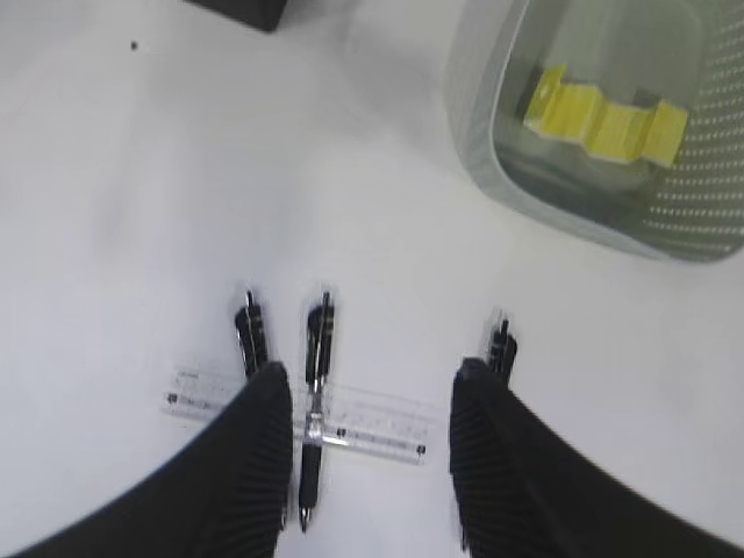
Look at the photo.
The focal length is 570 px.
Prompt: The pens at (314,402) is on the left or the right of the end effector?
Response: Left

Prompt: In the hand cam, gripper up or down to aim squarely at the pens at (314,402)?
Response: Down

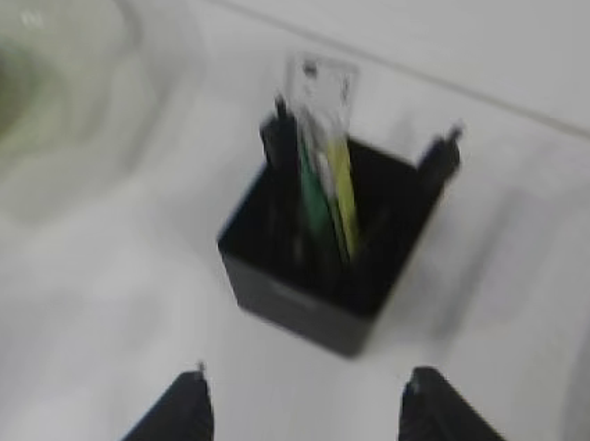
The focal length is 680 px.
Prompt: The knife at (326,196) is on the left or the right of the end effector?
Response: Right

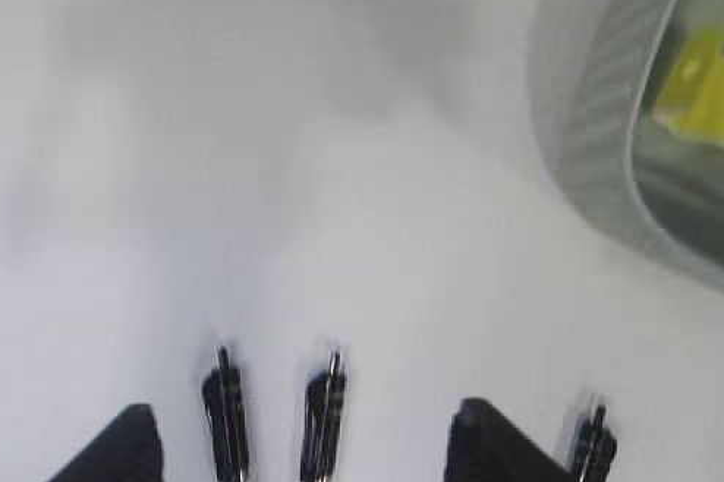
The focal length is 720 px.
Prompt: The basket at (592,110) is on the left or the right of the end effector?
Response: Right

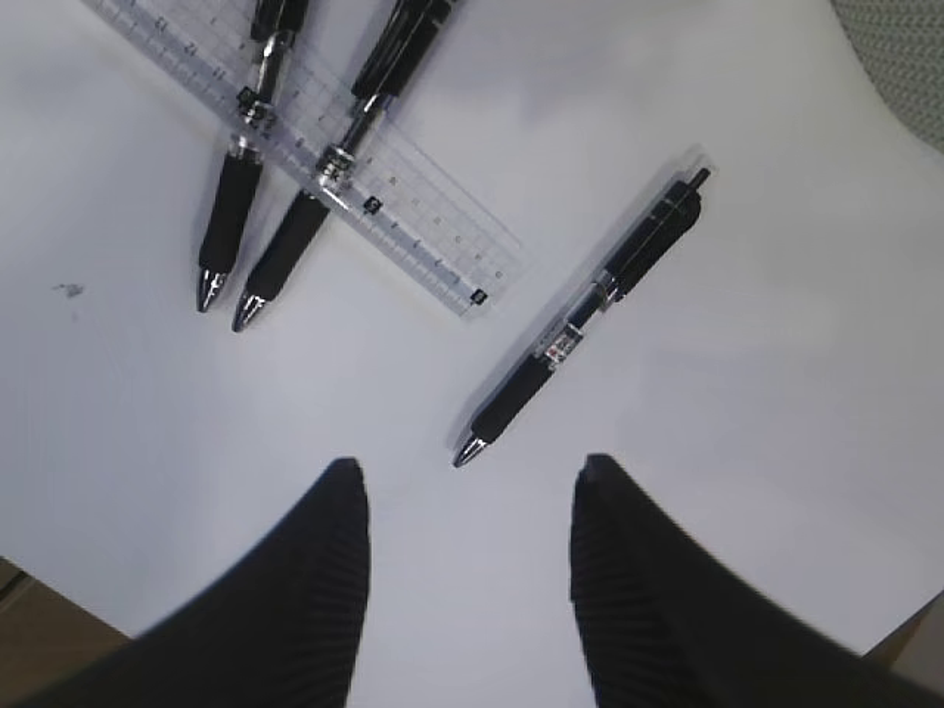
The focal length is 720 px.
Prompt: The ruler at (431,248) is on the left or the right of the end effector?
Response: Left

